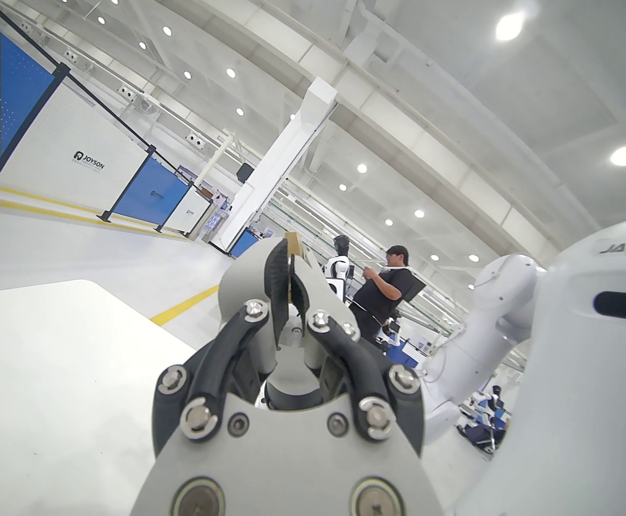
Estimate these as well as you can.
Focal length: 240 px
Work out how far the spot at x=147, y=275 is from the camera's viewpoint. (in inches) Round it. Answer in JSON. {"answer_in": 93}
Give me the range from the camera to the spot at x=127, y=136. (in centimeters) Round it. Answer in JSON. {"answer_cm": 249}
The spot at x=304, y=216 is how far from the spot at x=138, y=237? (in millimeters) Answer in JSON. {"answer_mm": 4353}
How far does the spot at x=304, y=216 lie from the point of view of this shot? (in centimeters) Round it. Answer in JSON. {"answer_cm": 663}
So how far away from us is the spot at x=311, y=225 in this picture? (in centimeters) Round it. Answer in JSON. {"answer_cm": 660}
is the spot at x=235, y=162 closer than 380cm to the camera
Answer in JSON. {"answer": false}
